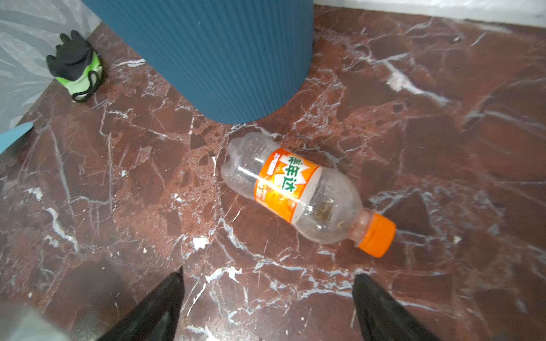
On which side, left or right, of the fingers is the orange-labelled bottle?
right

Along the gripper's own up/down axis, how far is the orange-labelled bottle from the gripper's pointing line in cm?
up 0.5 centimeters

